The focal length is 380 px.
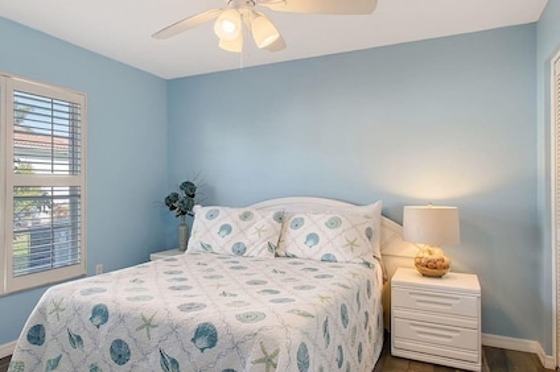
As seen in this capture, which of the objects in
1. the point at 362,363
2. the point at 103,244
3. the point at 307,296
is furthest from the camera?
the point at 103,244

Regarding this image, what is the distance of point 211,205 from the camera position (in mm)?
4024

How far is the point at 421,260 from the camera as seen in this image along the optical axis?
2909 mm

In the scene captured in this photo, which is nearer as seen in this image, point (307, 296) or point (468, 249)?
point (307, 296)

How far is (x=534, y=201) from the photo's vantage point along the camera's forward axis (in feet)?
9.64

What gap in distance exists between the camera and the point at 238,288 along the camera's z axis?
2.09 metres

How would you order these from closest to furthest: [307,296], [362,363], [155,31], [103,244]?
[307,296]
[362,363]
[155,31]
[103,244]

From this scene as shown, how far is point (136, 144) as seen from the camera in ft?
12.5

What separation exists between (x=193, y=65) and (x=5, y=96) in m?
1.70

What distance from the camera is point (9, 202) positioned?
263cm

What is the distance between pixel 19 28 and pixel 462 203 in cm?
363

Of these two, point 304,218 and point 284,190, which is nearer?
point 304,218

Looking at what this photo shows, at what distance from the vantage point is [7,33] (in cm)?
261

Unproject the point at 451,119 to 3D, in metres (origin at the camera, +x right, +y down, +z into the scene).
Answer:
(1.35, -0.53, 3.14)

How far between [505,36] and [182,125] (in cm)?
305

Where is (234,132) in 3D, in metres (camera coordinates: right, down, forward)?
(-0.48, -0.55, 3.93)

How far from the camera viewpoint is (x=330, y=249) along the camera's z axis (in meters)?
2.84

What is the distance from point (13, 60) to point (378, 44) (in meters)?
2.86

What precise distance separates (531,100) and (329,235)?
1.79 metres

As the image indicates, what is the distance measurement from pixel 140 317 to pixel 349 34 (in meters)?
2.56

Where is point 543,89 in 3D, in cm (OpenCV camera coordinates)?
(181, -67, 278)

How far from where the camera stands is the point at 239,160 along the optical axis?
3.90m

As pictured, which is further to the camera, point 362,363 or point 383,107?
point 383,107
